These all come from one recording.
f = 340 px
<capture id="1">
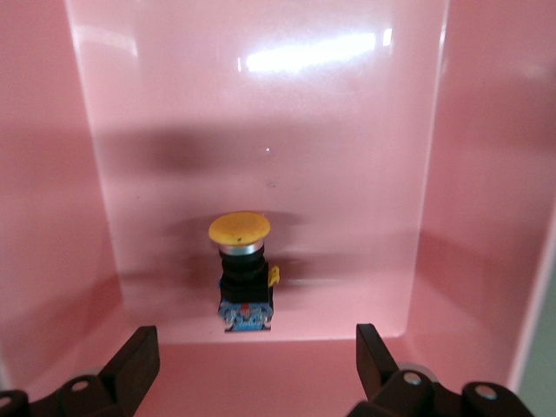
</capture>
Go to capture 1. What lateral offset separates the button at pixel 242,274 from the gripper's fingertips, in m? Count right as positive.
-0.013
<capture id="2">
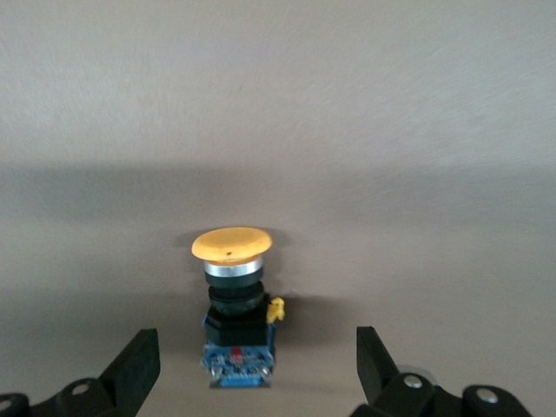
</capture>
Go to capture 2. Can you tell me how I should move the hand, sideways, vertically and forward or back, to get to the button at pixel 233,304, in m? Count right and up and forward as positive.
[-0.012, 0.014, 0.001]
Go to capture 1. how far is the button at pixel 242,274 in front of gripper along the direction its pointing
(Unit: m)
0.055
